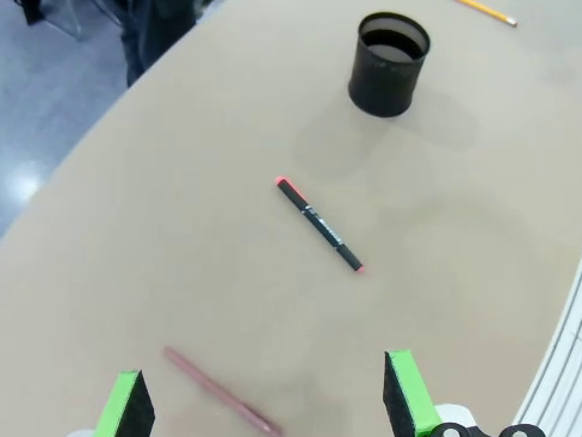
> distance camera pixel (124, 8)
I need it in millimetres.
1059 millimetres.
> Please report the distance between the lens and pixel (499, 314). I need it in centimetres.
42.5 centimetres.
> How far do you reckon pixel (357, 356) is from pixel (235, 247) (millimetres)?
169 millimetres.
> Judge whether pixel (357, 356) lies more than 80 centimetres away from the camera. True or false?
False.
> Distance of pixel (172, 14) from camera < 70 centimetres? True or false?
False.
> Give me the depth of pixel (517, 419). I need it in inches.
19.6 inches.
